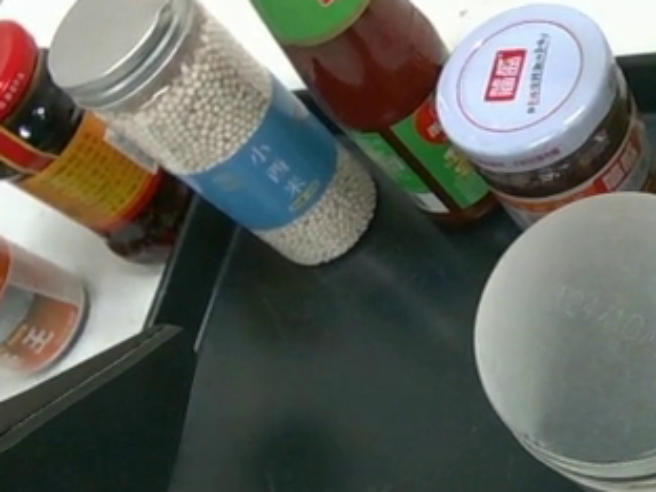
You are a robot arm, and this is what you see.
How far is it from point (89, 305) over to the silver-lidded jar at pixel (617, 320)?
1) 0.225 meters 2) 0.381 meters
2)
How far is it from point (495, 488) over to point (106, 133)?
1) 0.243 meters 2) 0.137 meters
1)
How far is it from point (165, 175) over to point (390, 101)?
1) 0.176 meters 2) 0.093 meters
1)
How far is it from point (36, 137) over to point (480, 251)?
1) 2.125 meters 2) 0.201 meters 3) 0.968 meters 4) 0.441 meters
2)
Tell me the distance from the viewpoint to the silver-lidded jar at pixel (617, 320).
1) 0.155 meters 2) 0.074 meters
1)
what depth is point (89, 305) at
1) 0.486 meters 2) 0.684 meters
1)
